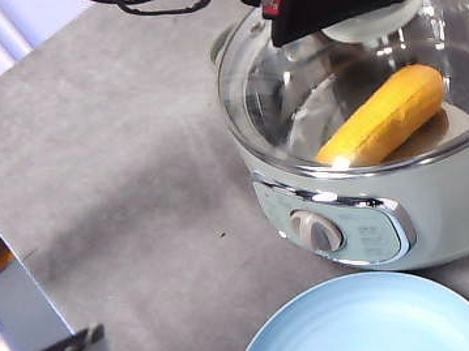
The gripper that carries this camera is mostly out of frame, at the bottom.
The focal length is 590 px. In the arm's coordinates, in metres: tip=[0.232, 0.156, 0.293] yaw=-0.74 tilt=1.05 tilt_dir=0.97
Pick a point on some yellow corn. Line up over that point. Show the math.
Yellow corn: pixel (382, 114)
Spot straight below the gripper: below the image
Error right in the image ~ 0.007 m
Error up in the image ~ 0.279 m
Image right, in the arm's axes = (cos(yaw), sin(yaw)) = (cos(-0.74), sin(-0.74)) = (0.738, -0.674)
Image up, in the arm's axes = (-sin(yaw), cos(yaw)) = (0.674, 0.738)
Move = error right * image right + error up * image up = 0.007 * (0.738, -0.674) + 0.279 * (0.674, 0.738) = (0.193, 0.201) m
New position = tip + move = (0.232, 0.156) + (0.193, 0.201) = (0.425, 0.357) m
Length of the move = sqrt(0.193**2 + 0.201**2) = 0.279 m
Lined up already (within 0.02 m)? 0.279 >= 0.02, so no
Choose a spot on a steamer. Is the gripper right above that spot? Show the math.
Steamer: pixel (464, 214)
Spot straight below the gripper: below the image
Error right in the image ~ 0.054 m
Error up in the image ~ 0.182 m
Image right, in the arm's axes = (cos(yaw), sin(yaw)) = (cos(-0.74), sin(-0.74)) = (0.738, -0.674)
Image up, in the arm's axes = (-sin(yaw), cos(yaw)) = (0.674, 0.738)
Move = error right * image right + error up * image up = 0.054 * (0.738, -0.674) + 0.182 * (0.674, 0.738) = (0.163, 0.098) m
New position = tip + move = (0.232, 0.156) + (0.163, 0.098) = (0.395, 0.254) m
Length of the move = sqrt(0.163**2 + 0.098**2) = 0.190 m
Lined up (within 0.02 m)? 0.190 >= 0.02, so no
